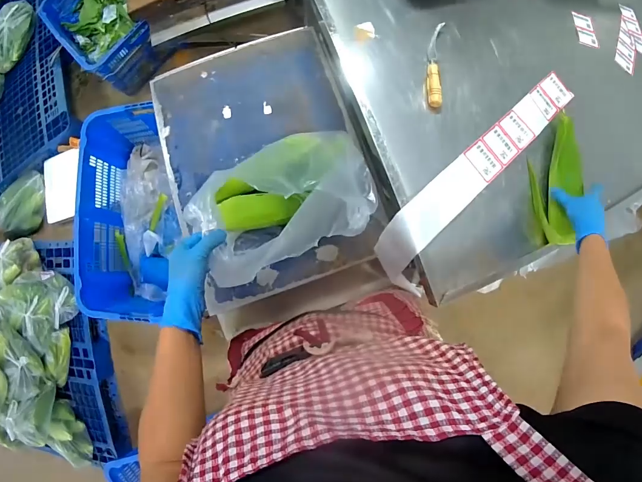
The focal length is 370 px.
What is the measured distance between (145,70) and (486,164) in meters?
1.397

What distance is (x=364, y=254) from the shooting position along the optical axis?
82.6cm

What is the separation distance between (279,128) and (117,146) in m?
0.822

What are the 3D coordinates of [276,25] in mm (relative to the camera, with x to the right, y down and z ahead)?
(-198, -856, 1320)

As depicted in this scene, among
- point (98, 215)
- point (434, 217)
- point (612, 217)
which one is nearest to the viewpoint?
point (434, 217)

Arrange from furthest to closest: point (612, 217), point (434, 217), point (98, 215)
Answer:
point (98, 215), point (612, 217), point (434, 217)

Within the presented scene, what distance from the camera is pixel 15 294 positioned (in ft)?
3.371

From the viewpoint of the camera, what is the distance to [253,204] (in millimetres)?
705

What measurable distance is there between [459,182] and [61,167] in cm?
152.8

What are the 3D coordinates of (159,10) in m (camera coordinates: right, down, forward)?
(-0.501, -0.663, 0.881)

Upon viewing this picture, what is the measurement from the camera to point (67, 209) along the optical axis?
129.8 cm

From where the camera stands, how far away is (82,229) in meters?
1.061

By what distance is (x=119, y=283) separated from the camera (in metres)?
1.278

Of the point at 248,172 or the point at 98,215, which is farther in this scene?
the point at 98,215

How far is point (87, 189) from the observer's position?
1.086 m

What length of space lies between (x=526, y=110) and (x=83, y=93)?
1.789 metres

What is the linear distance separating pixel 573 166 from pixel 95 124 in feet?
4.689

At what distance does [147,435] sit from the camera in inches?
13.53

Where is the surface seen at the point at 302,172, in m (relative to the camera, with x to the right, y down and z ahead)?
(-0.035, -0.122, 0.668)

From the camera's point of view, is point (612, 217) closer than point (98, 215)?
Yes

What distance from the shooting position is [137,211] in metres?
1.268

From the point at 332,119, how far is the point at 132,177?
0.877m

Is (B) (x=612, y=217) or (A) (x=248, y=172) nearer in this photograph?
(A) (x=248, y=172)
